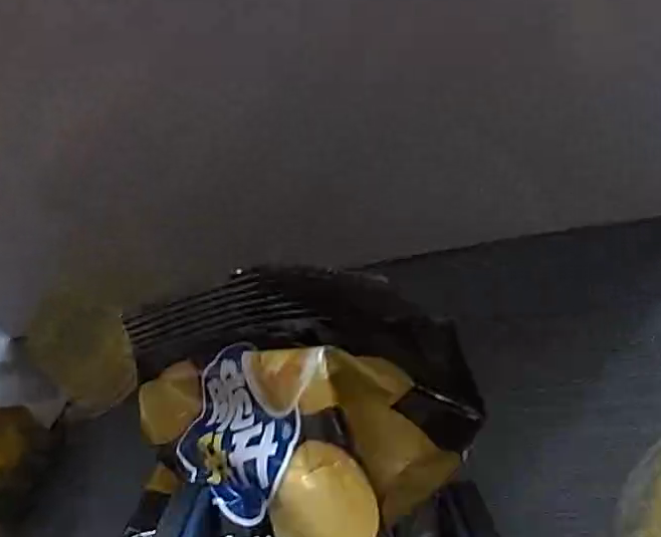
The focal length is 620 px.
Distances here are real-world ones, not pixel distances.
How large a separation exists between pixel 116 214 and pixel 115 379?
5.7cm

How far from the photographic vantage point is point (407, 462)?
9.7 cm

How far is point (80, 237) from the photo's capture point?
0.18 m

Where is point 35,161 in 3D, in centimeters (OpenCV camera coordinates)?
(-8.2, -3.2, 15.7)

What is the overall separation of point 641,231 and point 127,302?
0.17 metres

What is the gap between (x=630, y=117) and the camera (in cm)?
12.3

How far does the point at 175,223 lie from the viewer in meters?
0.17

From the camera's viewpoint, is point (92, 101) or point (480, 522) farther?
point (92, 101)

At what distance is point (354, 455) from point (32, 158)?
12.3 centimetres

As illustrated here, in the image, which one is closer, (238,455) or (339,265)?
(238,455)

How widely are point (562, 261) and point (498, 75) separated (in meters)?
0.05

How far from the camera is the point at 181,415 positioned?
0.12 metres

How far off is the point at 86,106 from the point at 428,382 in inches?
4.11

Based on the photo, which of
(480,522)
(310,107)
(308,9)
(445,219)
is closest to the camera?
(480,522)

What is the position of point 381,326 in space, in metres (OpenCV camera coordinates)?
(0.009, 0.010, 0.107)

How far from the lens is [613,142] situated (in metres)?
0.13

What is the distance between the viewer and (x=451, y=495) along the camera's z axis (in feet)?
0.33

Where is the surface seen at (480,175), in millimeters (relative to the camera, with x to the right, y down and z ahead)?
(36, -23, 145)

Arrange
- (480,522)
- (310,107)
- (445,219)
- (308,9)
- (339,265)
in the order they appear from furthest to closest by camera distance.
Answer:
(339,265)
(445,219)
(310,107)
(308,9)
(480,522)

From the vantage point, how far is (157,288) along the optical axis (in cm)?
20.2

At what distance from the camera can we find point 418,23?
11.5cm

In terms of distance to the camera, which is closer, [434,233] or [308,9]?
[308,9]
